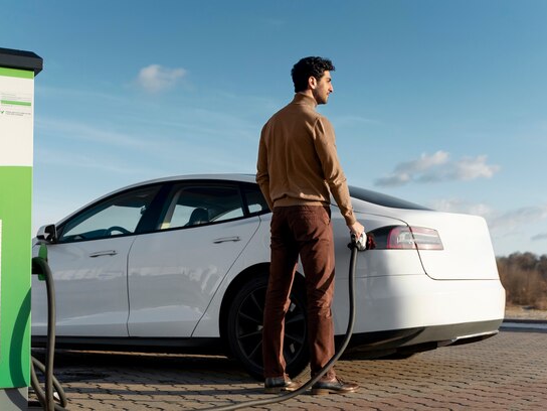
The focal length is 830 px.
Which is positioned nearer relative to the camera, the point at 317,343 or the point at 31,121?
the point at 31,121

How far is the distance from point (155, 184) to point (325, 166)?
2.11 metres

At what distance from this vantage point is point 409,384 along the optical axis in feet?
20.2

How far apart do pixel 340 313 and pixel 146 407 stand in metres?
1.52

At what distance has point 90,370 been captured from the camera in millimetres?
7141

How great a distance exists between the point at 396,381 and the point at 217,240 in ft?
5.74

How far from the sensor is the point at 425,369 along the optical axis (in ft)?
23.4

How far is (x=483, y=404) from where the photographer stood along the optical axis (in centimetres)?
528

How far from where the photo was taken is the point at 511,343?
10479 millimetres

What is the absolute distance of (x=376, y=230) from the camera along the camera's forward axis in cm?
585

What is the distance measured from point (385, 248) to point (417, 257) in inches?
9.7

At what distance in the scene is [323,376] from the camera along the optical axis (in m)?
5.55

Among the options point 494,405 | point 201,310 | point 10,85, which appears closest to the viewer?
point 10,85

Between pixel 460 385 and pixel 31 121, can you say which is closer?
pixel 31 121

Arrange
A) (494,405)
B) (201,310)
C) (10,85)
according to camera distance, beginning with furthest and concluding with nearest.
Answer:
(201,310) → (494,405) → (10,85)

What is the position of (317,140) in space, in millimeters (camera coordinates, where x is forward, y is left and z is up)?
(5536, -293, 434)

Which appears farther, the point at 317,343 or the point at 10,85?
the point at 317,343

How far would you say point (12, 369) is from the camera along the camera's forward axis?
415 centimetres

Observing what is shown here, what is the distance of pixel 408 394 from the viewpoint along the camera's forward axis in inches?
223

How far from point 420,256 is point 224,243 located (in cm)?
153

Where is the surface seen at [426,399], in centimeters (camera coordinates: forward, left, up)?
(545, -101, -128)

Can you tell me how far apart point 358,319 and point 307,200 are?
0.93 metres

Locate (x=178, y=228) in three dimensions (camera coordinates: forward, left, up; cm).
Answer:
(675, 77, -18)
